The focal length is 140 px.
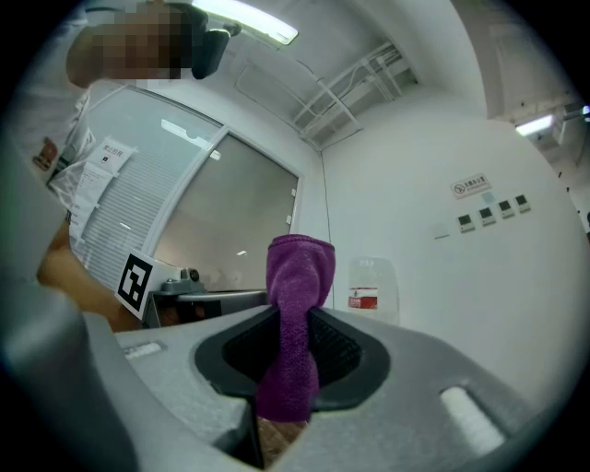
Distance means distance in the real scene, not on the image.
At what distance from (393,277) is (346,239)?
554mm

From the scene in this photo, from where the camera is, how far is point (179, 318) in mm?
110

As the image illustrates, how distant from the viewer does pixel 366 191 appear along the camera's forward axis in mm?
1102

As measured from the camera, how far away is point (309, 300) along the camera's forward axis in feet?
0.324

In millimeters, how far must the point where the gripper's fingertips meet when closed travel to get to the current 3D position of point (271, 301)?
13

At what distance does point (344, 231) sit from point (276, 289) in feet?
3.689

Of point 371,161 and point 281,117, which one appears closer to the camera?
point 371,161

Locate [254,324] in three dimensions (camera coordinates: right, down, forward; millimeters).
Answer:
(-23, 50, 69)

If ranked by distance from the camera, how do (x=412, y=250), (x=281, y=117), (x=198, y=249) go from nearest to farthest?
(x=412, y=250)
(x=198, y=249)
(x=281, y=117)

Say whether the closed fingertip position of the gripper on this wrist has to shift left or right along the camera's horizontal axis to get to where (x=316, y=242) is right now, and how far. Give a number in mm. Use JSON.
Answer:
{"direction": "right", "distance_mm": 25}

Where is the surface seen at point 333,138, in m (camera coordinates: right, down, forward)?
(0.606, -1.566, 1.903)

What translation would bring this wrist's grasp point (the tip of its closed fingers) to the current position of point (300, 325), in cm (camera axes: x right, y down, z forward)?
(1.1, 1.4, -1.3)

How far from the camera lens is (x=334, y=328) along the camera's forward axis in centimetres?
6.8

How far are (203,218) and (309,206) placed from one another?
3.419ft

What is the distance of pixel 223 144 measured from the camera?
1.046 m

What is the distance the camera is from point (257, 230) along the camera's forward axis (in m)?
1.080

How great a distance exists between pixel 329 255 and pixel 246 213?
104.4cm

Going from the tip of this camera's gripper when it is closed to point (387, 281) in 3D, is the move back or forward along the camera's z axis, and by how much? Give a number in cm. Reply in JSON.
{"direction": "forward", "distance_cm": 45.3}

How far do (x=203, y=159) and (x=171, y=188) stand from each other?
13.59 inches

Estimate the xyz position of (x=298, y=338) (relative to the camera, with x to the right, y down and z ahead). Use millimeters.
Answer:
(2, 77, 90)

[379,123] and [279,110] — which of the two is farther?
[279,110]

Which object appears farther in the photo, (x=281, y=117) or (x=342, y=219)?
(x=281, y=117)

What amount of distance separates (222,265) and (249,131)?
1.399 m

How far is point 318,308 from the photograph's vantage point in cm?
9.7

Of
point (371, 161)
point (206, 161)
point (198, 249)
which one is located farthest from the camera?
point (371, 161)

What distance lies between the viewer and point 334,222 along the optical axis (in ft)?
4.156

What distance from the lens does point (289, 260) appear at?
0.372 ft
